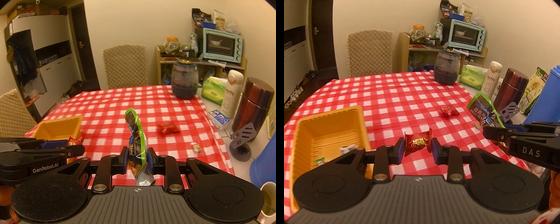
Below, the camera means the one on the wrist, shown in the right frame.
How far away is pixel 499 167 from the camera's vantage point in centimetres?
6.0

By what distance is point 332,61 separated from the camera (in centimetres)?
239.6

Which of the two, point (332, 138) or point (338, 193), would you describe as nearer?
point (338, 193)

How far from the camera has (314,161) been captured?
0.23 meters

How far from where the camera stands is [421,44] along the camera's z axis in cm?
113.2

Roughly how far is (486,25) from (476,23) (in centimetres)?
12.9

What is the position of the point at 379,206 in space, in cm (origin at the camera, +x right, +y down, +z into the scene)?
(-1.6, 4.0, 3.9)

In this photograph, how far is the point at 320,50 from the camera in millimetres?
2122

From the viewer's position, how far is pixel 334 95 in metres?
0.46

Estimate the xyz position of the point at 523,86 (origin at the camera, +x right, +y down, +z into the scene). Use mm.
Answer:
(424, -87, 385)

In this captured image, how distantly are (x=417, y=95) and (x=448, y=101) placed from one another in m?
0.13

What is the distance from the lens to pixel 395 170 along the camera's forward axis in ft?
0.89

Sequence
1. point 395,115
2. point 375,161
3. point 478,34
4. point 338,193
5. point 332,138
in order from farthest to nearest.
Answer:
point 478,34 → point 395,115 → point 332,138 → point 375,161 → point 338,193

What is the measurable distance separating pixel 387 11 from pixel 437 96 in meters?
1.12

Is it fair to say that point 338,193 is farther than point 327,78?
No

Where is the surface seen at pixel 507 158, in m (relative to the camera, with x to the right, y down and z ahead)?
(0.278, 0.156, 0.304)

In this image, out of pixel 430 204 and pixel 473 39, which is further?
pixel 473 39

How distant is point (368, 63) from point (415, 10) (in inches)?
29.99

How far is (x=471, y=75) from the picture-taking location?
2.061 ft

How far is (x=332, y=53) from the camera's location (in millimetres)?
2269

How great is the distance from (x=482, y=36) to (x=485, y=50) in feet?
0.55

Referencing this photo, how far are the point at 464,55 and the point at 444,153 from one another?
1275 millimetres

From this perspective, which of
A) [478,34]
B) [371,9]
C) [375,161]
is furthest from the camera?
[478,34]
